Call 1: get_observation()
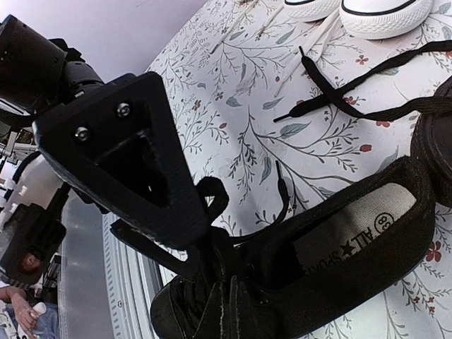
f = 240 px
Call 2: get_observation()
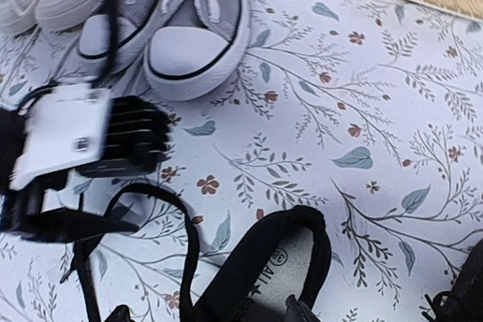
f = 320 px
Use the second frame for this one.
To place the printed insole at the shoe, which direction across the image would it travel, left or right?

left

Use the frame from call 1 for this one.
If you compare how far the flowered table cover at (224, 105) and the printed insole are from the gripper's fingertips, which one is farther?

the flowered table cover

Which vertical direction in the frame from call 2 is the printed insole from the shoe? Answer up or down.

down

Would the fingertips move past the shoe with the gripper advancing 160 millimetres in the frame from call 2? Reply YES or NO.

NO

